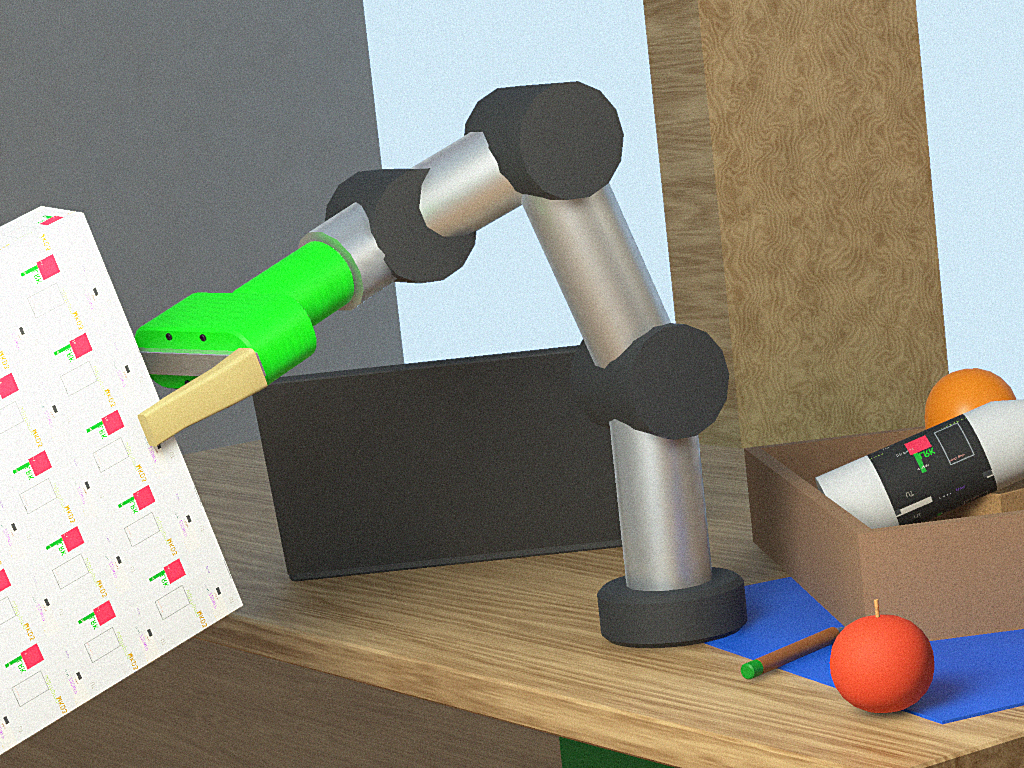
**How far into the scene is the laptop at (435, 465), counting from the camera, in feet? Answer in JSON.**
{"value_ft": 6.9}

**How far into the scene is the pen at (790, 653), counting from the camera, in feet? Answer in JSON.**
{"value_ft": 5.6}

**How far into the scene is the spot at pixel (201, 433), counting from the camera, in feet? Answer in JSON.**
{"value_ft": 21.7}

**How far into the scene is the spot at pixel (518, 165), counting from the camera, in feet? Answer in JSON.**
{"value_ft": 5.6}

**How far into the scene is the spot at pixel (947, 395), counting from the camera, in feet? Answer in JSON.**
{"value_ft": 6.6}

**How far into the scene is the spot at pixel (333, 681), counting from the camera, in feet? Answer in JSON.**
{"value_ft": 17.8}

**Distance between the laptop at (435, 465) and the pen at (790, 653) please
Measure in feet. Answer in JSON.**
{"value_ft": 1.6}

